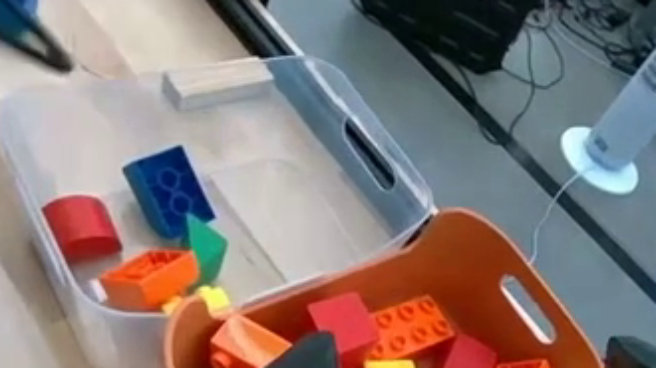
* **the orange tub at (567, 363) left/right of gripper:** Right
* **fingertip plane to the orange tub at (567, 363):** 223 millimetres
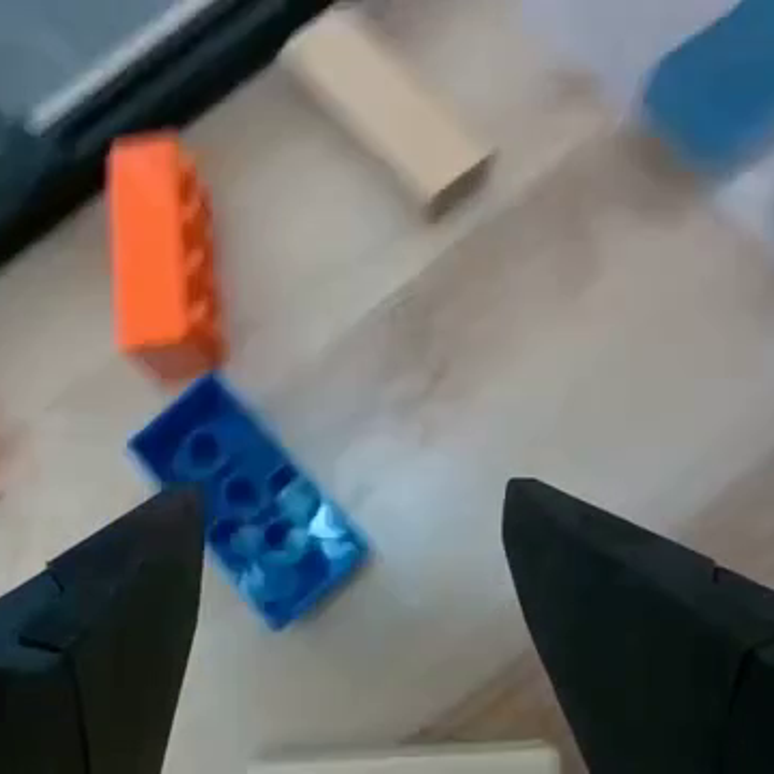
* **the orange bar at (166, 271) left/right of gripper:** Left
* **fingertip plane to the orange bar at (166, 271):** 98 millimetres
